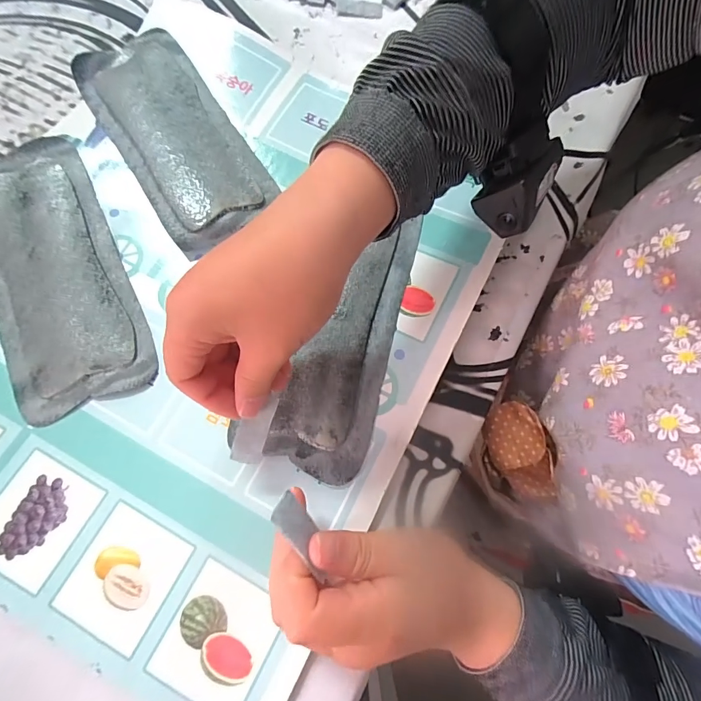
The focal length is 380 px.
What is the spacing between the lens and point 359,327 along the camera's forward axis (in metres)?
0.287

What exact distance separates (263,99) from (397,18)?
0.184 meters

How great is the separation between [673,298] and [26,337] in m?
0.426

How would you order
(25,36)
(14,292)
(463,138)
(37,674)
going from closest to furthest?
(463,138), (37,674), (14,292), (25,36)

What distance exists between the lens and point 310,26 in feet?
1.320

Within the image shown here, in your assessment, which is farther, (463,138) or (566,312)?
(566,312)

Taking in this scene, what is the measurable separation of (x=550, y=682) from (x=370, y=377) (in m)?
0.197

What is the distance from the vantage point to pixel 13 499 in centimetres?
25.4

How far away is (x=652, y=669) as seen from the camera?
23.9 cm

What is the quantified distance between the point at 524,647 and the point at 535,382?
183 mm

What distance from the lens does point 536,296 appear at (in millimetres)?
306

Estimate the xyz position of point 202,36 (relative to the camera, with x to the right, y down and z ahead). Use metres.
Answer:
(-0.139, -0.294, 0.362)

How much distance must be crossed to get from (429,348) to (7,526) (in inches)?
12.02

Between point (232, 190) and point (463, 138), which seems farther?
point (232, 190)

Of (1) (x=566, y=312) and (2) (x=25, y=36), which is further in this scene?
(2) (x=25, y=36)

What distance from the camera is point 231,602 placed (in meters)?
0.236

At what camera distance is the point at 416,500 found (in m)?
0.259

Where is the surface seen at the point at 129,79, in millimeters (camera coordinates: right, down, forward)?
(-200, -244, 347)

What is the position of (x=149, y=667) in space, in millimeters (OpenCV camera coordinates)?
(-119, 187, 226)

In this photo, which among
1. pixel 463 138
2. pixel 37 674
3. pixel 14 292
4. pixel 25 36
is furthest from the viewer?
pixel 25 36

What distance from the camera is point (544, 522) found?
0.341 meters

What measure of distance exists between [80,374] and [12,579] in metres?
0.131

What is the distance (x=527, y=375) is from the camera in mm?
324
